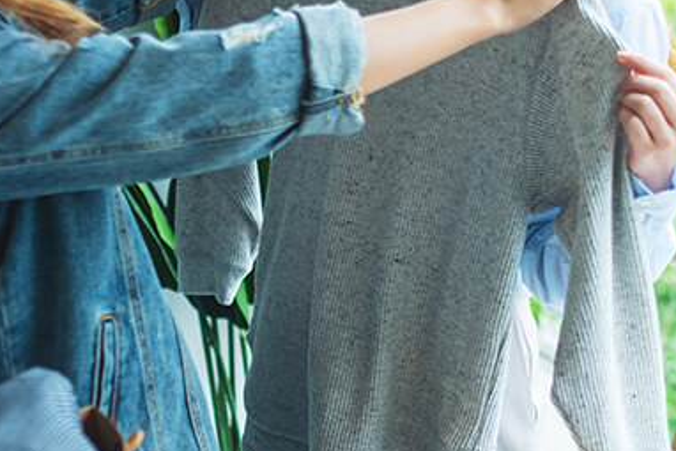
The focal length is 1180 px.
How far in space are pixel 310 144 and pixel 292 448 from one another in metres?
0.41

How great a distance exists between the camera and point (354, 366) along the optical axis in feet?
4.86

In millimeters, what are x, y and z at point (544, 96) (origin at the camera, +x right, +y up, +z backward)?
(238, 148, -1362)

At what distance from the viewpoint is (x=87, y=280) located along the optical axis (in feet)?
3.73

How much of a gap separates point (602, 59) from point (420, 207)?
29 cm

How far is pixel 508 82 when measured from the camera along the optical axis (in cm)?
140

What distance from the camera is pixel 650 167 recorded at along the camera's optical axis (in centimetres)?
133

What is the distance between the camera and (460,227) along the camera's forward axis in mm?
1426

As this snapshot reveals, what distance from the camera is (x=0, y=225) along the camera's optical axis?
1.13 m

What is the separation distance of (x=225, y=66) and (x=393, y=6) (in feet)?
1.78

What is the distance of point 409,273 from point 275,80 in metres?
0.49

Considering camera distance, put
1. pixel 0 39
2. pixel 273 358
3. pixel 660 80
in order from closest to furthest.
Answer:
pixel 0 39
pixel 660 80
pixel 273 358

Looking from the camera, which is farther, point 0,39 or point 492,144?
point 492,144

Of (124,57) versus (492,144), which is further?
(492,144)

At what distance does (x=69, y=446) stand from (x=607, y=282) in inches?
29.5

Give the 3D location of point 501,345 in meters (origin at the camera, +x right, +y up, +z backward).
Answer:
(0.19, -0.14, -1.38)

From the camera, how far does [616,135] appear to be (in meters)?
1.32

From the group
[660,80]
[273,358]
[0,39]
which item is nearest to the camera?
[0,39]

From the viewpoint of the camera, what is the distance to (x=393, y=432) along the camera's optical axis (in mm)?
1477

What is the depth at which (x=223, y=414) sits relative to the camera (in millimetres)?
2363

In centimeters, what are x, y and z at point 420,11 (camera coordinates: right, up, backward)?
(8, 20, -114)

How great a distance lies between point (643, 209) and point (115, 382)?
0.64 metres

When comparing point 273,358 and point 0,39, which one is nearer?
point 0,39
